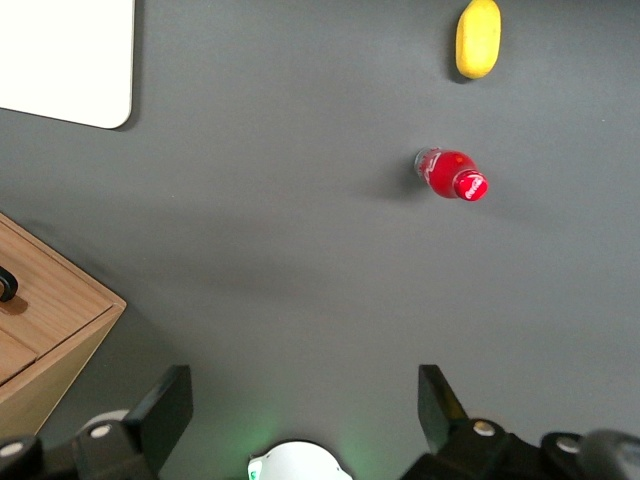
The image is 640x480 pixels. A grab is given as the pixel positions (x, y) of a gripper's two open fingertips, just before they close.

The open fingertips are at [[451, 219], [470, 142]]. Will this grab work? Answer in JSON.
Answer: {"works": true}

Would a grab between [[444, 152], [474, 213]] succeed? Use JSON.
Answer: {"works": true}

